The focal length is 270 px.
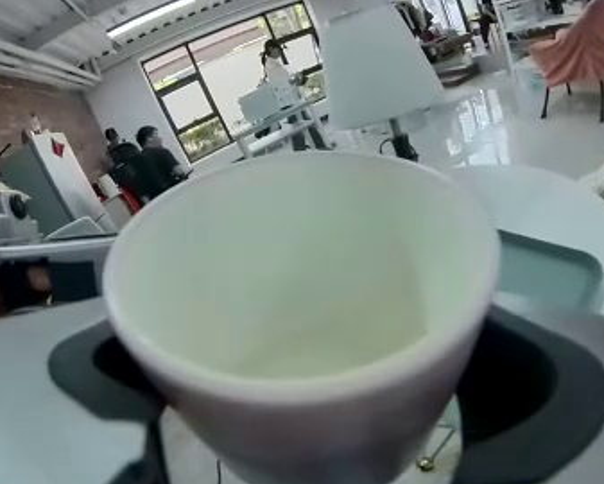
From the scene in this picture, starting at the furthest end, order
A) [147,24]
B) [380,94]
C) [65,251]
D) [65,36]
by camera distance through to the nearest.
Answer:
[147,24] > [65,36] > [380,94] > [65,251]

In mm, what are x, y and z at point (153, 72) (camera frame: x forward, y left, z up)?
(3543, 2533, 2634)

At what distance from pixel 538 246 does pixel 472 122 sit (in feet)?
7.945

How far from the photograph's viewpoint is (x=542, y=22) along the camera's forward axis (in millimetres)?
1551

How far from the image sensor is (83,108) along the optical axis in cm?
329.3

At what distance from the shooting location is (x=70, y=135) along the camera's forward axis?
110.66 inches

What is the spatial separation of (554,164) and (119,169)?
3380 mm

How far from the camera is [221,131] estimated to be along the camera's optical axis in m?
4.269

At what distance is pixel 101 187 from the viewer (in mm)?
2632

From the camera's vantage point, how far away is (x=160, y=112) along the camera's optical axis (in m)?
3.849

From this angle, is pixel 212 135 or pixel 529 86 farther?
pixel 212 135

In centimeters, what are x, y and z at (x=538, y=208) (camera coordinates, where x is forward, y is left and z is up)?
(33.6, -35.7, 2.6)

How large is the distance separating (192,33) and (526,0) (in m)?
4.748

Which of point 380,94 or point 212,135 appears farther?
point 212,135

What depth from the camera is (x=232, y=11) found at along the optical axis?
10.898ft

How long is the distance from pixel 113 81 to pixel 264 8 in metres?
2.884

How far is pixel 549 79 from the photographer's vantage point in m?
1.276
